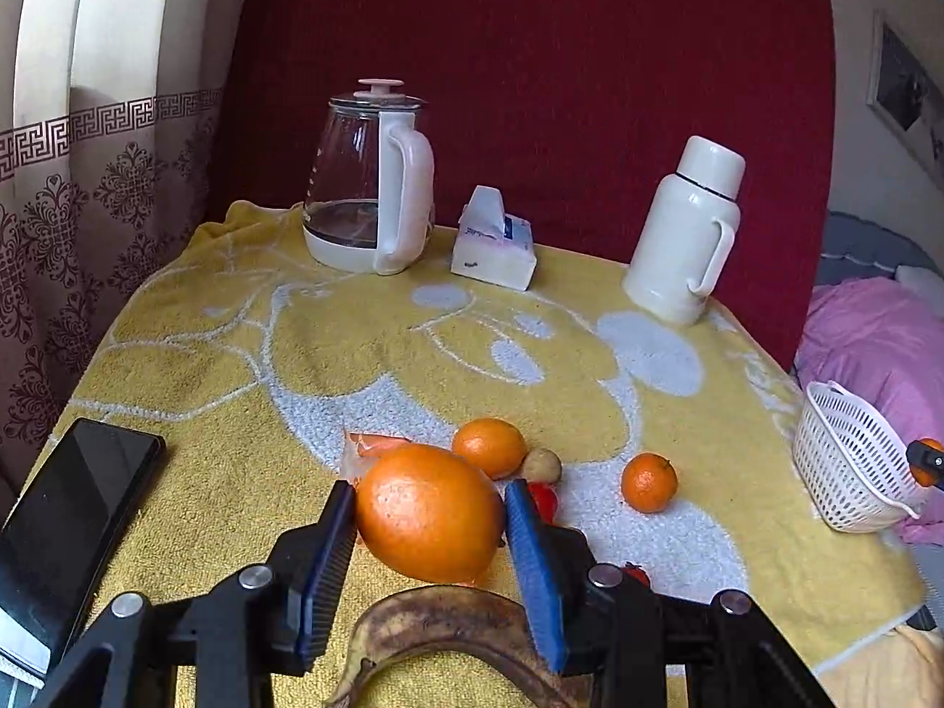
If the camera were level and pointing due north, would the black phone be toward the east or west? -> west
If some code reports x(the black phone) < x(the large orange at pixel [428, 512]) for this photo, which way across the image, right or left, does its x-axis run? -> right
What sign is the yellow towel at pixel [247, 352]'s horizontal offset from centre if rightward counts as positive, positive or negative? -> negative
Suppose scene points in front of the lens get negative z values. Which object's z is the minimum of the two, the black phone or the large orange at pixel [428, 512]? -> the black phone
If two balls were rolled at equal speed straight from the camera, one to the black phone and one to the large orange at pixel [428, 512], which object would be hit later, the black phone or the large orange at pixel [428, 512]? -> the black phone
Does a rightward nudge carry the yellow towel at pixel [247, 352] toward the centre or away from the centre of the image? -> toward the centre
